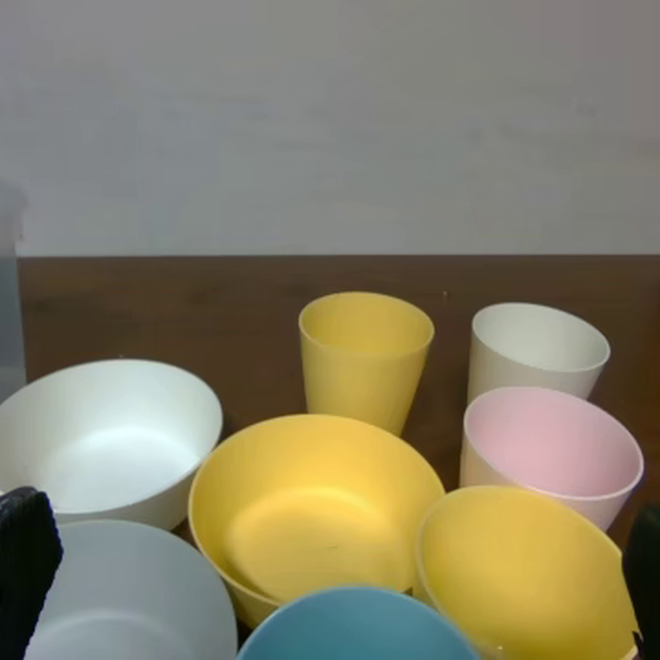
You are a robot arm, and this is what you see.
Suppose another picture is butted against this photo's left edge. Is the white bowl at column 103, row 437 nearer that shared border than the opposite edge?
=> yes
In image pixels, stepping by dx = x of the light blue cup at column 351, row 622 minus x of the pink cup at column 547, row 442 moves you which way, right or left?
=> left
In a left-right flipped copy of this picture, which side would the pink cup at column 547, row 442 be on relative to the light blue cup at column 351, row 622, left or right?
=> left
